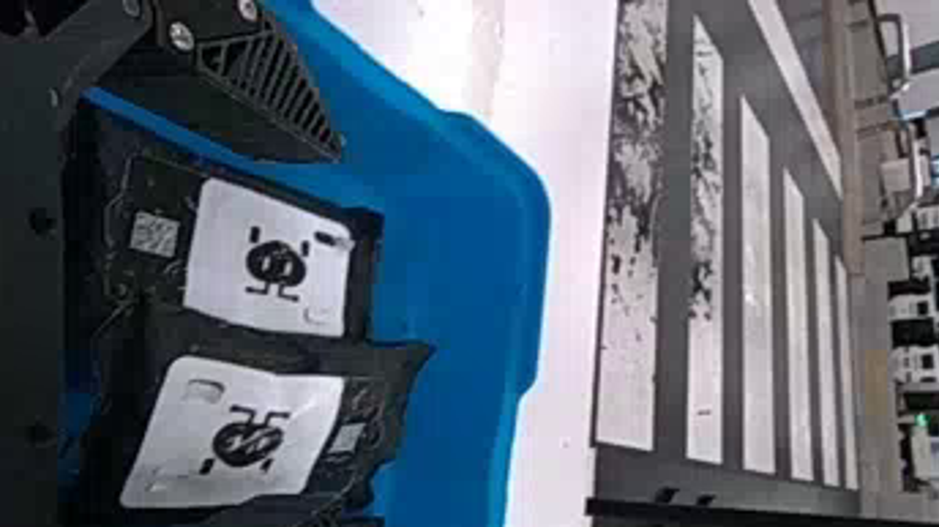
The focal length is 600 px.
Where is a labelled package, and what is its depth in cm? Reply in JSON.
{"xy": [249, 413], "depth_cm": 22.3}
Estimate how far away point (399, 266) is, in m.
0.333
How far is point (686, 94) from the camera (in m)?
2.825
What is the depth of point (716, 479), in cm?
269.4
